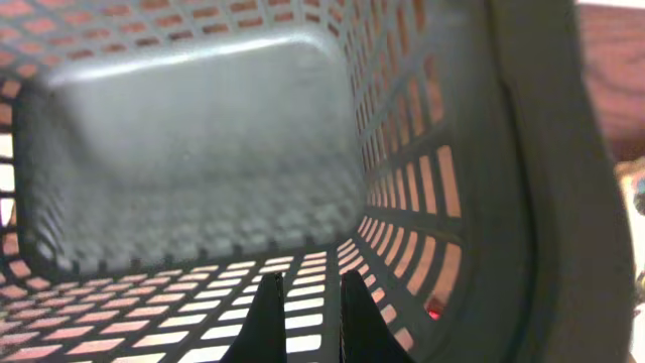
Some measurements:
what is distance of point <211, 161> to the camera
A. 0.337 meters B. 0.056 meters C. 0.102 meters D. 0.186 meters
A
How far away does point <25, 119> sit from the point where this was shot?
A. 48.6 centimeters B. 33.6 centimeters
B
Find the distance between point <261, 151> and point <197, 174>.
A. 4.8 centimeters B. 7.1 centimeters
B
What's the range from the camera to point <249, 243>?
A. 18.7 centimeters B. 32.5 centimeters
B
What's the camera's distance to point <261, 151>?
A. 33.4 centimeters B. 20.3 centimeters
A
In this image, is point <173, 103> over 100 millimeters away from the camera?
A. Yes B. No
A
